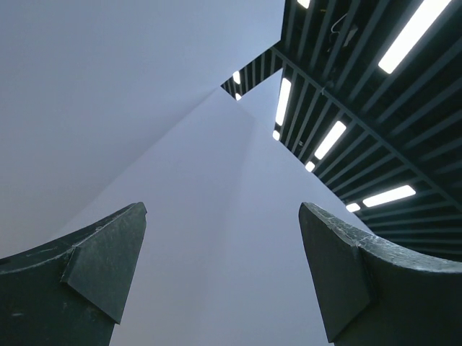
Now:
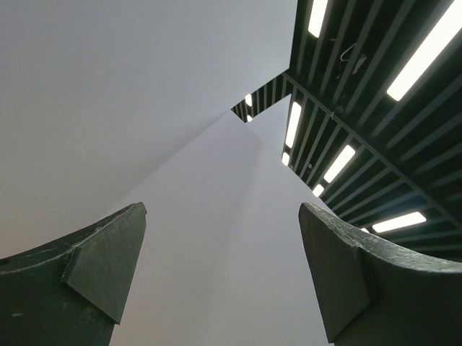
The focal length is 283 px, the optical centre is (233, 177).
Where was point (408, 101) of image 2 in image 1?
[399, 74]
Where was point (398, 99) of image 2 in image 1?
[389, 72]
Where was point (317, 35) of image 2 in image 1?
[306, 6]
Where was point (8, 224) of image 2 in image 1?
out of view
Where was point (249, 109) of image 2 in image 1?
[237, 87]
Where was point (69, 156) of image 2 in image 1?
[50, 141]
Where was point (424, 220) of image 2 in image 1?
[414, 193]
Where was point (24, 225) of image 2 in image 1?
[8, 216]
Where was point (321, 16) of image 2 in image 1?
out of view
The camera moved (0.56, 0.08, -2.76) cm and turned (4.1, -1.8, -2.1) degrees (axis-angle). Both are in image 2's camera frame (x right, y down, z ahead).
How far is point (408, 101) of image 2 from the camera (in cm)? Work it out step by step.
Match in image 1: (399, 74)
Lens distortion: small
Without the rotation = (399, 74) rotated by (-4.1, 1.8, 2.1) degrees = (411, 101)
Disparity in x = 411 − 408 = 3 px, too small to triangulate
Depth by eye ≈ 199.3 cm
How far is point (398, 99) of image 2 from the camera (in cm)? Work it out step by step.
Match in image 1: (389, 72)
Lens distortion: small
Without the rotation = (389, 72) rotated by (-4.1, 1.8, 2.1) degrees = (400, 99)
Disparity in x = 400 − 398 = 2 px, too small to triangulate
Depth by eye ≈ 194.4 cm
